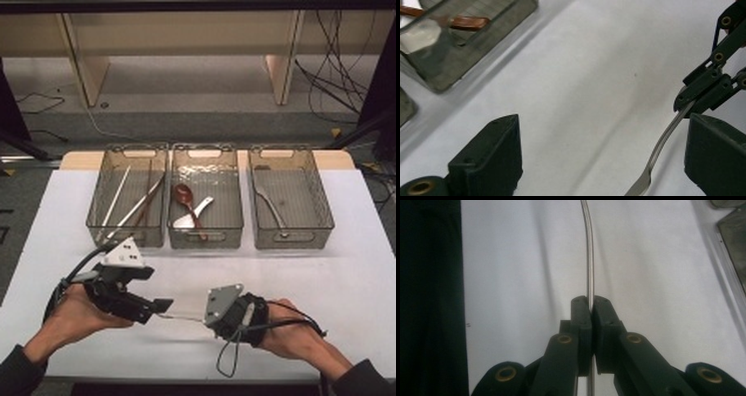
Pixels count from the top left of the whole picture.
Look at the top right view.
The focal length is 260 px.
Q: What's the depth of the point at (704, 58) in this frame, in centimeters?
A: Approx. 27.5 cm.
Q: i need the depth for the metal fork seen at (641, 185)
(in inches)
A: Approx. 7.9 in.
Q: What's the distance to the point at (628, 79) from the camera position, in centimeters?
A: Approx. 25.4 cm.
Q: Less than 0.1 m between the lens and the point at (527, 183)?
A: No.
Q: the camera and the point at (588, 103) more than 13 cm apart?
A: Yes.
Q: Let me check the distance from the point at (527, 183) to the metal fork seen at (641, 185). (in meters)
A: Approx. 0.091 m.
